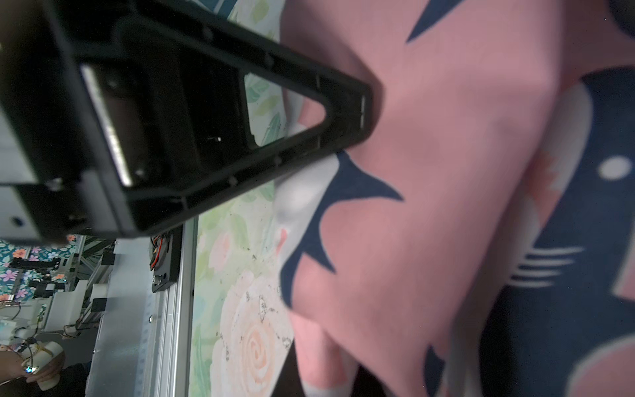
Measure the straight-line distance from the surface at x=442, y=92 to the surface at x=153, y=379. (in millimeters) 369
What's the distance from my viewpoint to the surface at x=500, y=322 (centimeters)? 7.1
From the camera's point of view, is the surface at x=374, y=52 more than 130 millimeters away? No.
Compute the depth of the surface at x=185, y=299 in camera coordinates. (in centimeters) 24.9
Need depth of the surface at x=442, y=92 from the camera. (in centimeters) 5.3
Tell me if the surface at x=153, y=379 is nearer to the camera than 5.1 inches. No.
